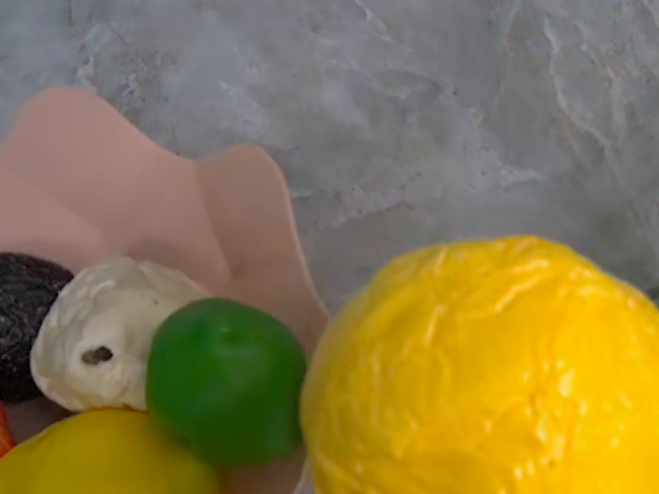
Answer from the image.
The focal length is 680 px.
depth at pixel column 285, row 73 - 17.3 inches.
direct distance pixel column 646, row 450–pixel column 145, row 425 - 8.6 inches.
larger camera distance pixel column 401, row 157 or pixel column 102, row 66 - Pixel column 102, row 66.
